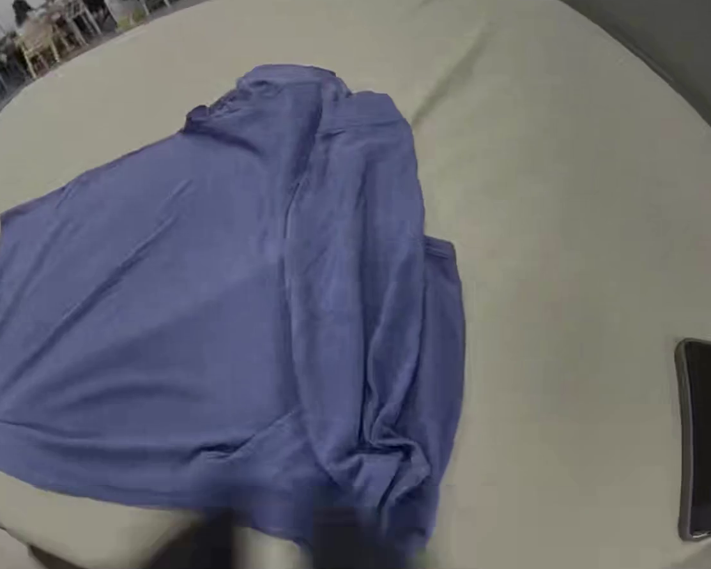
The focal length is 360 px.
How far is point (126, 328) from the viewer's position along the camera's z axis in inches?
7.79

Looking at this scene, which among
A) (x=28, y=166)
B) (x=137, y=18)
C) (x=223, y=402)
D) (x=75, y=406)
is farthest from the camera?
(x=137, y=18)

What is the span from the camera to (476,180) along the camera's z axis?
0.322m

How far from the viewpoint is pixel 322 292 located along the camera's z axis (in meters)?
0.254

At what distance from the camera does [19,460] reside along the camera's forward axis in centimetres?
19.2

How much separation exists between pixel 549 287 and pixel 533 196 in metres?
0.094

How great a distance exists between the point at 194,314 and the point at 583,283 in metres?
0.297

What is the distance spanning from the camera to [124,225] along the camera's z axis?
0.944ft

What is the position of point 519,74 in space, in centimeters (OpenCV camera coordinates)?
(24.4, -29.3, 43.6)

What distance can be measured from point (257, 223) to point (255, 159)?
0.054 m

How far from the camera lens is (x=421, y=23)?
552 mm

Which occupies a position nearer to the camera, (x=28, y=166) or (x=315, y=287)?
(x=315, y=287)

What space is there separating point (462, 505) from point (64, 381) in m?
0.265

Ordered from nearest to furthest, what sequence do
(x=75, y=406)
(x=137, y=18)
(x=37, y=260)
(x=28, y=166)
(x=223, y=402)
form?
1. (x=75, y=406)
2. (x=223, y=402)
3. (x=37, y=260)
4. (x=28, y=166)
5. (x=137, y=18)

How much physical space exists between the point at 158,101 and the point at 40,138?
0.354 metres

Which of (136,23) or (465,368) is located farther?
(136,23)

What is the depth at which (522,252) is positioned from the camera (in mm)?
281

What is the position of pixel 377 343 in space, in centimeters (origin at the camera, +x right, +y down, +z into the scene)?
(1.5, 3.8, 23.9)

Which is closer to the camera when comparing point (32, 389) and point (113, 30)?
point (32, 389)

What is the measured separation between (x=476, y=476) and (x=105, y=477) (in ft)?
0.859

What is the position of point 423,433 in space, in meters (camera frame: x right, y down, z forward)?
(0.046, 0.091, 0.213)

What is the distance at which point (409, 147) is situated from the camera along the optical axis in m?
0.343

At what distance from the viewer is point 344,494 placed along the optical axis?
147 millimetres
